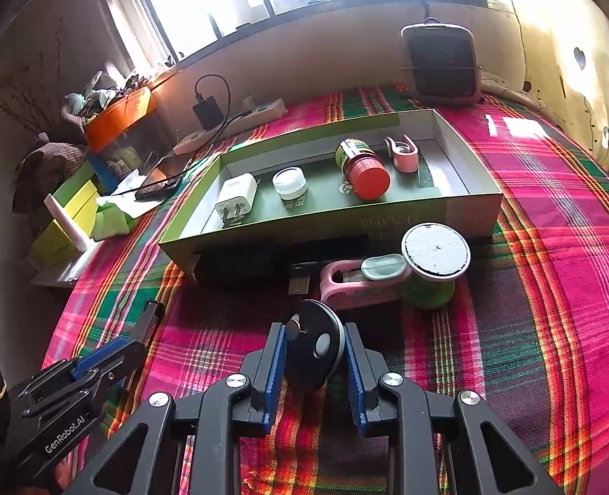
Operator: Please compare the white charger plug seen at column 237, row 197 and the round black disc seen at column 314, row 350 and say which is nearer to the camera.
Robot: The round black disc.
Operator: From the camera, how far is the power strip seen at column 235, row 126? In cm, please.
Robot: 46.0 centimetres.
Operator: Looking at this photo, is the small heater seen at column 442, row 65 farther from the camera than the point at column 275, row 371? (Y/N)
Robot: Y.
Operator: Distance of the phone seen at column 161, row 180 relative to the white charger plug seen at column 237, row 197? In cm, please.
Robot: 22.3 centimetres.
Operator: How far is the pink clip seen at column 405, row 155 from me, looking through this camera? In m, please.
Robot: 0.192 metres.
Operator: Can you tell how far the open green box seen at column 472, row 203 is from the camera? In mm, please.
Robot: 122 millimetres.
